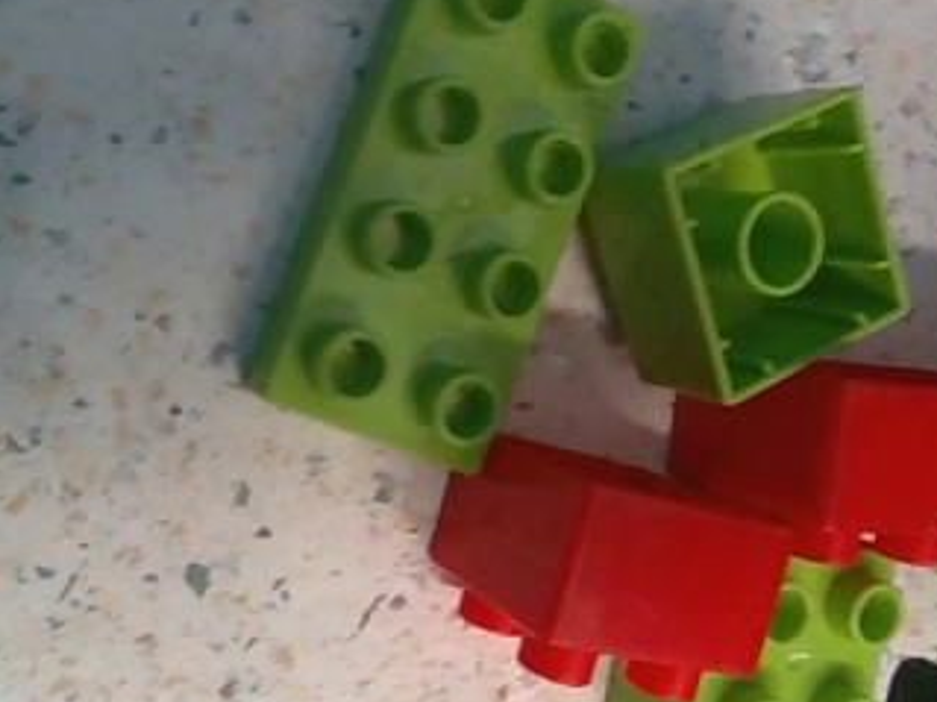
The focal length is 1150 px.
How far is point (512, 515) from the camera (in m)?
0.14
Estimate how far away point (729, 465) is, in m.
0.15
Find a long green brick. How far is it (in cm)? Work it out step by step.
Position in the image: (447, 192)
Endpoints: (337, 145), (568, 239)
Size in pixels = sqrt((568 - 337)**2 + (239 - 145)**2) = 249 px
Physical size ~ 3.2 cm
Depth = focal length * physical size / size in pixels = 1150 * 3.2 / 249 = 14.8 cm
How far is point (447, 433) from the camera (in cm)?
13.9
